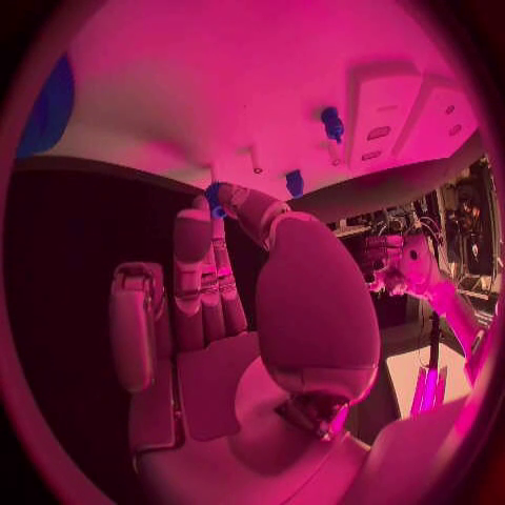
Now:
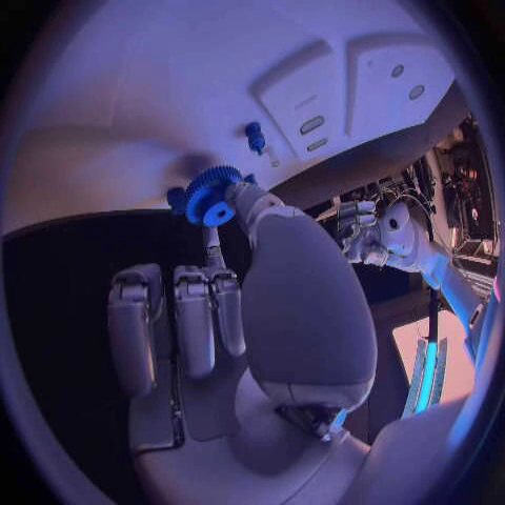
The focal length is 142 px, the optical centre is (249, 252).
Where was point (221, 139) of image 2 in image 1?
[298, 111]
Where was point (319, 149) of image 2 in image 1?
[369, 161]
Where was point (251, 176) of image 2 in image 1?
[297, 172]
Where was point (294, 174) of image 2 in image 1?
[333, 182]
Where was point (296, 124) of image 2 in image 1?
[369, 127]
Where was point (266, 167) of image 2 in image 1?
[315, 167]
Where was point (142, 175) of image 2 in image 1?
[188, 119]
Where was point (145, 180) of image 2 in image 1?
[188, 130]
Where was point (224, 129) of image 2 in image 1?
[307, 101]
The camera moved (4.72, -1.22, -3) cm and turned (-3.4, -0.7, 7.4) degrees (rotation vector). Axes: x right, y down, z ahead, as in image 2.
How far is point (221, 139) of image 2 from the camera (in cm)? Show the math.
Match in image 1: (298, 111)
Lens distortion: too large to triangulate
Estimated depth ≈ 10.1 cm
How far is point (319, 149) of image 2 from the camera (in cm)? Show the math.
Match in image 1: (369, 161)
Lens distortion: too large to triangulate
Estimated depth ≈ 14.0 cm
